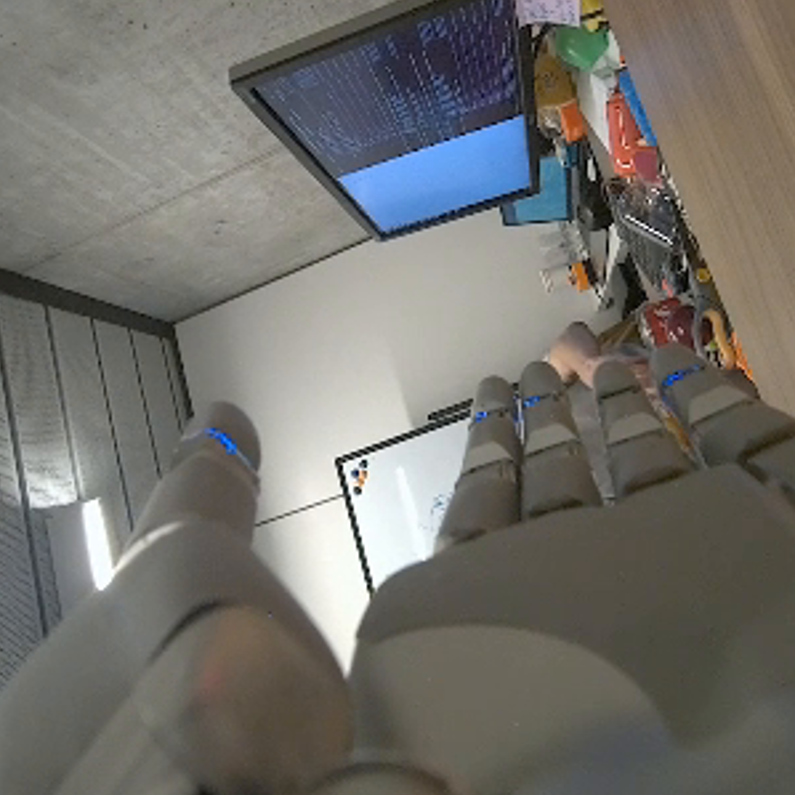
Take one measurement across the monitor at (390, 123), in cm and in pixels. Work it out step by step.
Real span: about 36.9 cm
Opposite edges: (298, 158), (530, 73)
Span in pixels = sqrt((530 - 298)^2 + (158 - 73)^2) = 247 px
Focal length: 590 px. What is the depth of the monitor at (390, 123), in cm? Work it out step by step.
Depth = focal length * real span / span in pixels = 590 * 36.9 / 247 = 88.1 cm
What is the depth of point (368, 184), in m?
1.091
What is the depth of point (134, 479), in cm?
208.3
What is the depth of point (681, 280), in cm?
82.6
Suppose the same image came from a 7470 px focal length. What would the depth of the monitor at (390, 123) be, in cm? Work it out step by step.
Depth = focal length * real span / span in pixels = 7470 * 36.9 / 247 = 1116.0 cm
